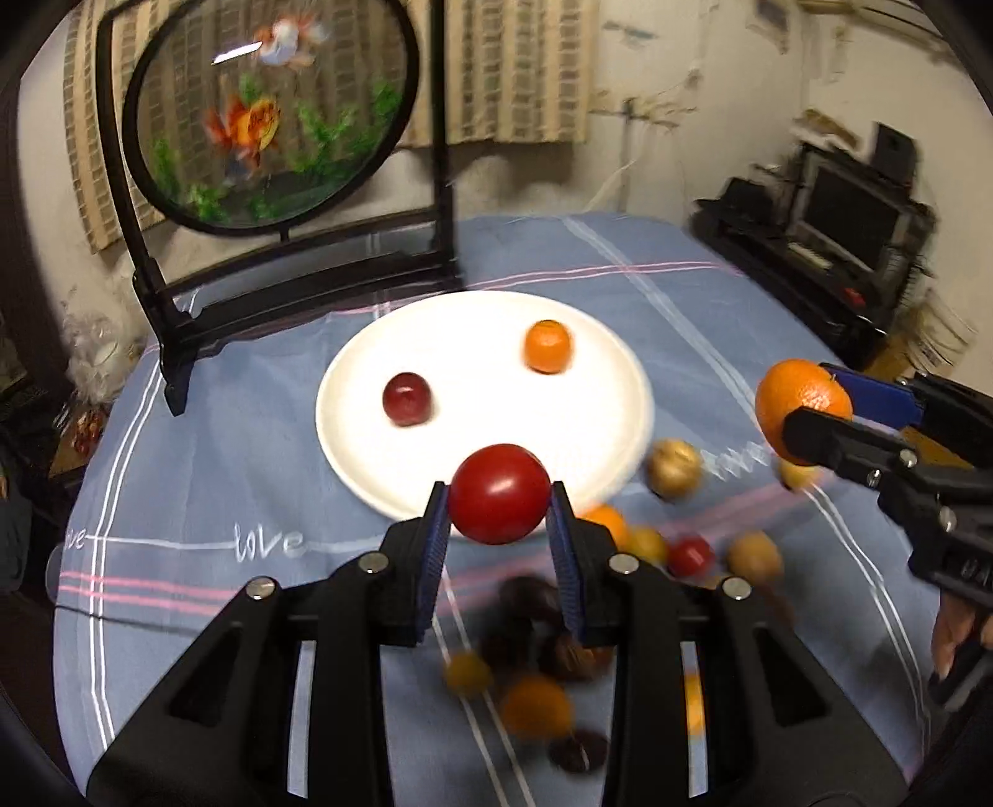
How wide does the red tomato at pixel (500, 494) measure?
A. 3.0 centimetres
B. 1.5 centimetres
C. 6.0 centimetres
A. 3.0 centimetres
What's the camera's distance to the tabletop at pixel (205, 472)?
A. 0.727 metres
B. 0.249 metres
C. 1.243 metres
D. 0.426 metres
B. 0.249 metres
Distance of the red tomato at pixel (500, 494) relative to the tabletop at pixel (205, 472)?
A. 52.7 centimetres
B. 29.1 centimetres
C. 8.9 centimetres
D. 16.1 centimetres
B. 29.1 centimetres
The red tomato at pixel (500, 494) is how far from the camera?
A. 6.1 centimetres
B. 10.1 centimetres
B. 10.1 centimetres
